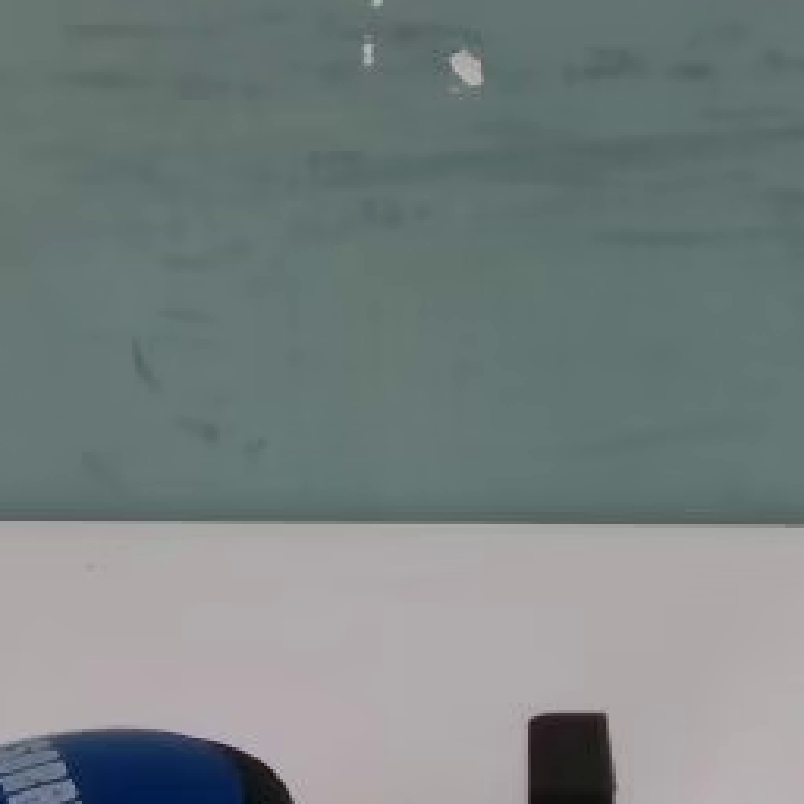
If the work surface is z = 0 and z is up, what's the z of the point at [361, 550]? approx. 0.0 centimeters
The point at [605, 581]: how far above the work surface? approx. 0.0 centimeters
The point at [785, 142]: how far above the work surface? approx. 10.0 centimeters
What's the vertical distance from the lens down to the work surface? approx. 18.3 centimeters
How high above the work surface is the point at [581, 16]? approx. 13.4 centimeters
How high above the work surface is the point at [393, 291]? approx. 6.6 centimeters
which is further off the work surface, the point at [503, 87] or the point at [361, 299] the point at [503, 87]
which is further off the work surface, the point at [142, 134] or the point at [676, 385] the point at [142, 134]
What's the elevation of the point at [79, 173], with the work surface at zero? approx. 10.1 centimeters
